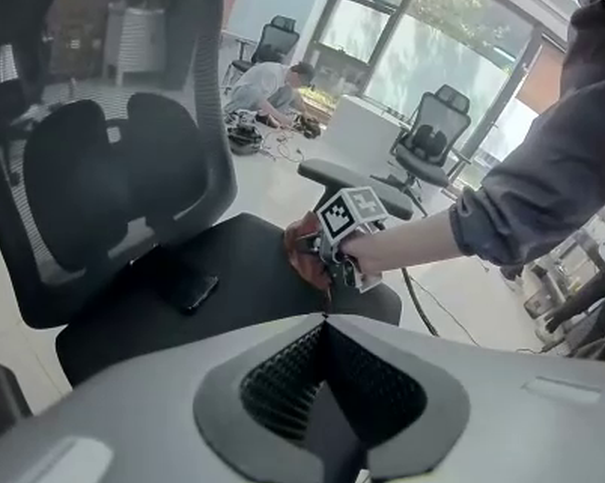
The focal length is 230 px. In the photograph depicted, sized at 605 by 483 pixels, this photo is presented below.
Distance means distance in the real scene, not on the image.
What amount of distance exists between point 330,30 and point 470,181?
276.8cm

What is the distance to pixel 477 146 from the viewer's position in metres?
2.231

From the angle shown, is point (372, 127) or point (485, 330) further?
point (372, 127)

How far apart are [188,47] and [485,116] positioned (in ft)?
10.477

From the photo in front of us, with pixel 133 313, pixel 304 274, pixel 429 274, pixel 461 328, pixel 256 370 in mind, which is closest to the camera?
pixel 256 370

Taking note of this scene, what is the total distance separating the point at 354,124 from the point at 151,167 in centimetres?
218.1

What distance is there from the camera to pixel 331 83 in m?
2.525

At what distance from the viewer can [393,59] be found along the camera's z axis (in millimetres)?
2086

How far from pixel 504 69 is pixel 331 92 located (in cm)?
226.4

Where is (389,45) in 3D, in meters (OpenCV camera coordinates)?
(1.025, -2.353, 2.010)

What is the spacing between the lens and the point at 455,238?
0.810ft

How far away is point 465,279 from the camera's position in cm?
148.2

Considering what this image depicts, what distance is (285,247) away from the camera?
50.1cm

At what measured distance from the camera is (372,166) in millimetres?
2151

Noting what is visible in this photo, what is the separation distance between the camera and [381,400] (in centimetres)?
7.4

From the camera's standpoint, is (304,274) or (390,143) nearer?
(304,274)

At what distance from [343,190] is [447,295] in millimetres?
1365

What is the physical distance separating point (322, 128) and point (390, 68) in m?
1.171

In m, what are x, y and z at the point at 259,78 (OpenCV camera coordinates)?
(-0.388, -1.343, 1.599)

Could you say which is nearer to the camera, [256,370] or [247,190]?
[256,370]

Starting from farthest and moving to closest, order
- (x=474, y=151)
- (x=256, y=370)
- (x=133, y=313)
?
1. (x=474, y=151)
2. (x=133, y=313)
3. (x=256, y=370)

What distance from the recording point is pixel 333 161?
6.633 feet

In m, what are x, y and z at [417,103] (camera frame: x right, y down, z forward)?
(1.417, -1.687, 2.258)
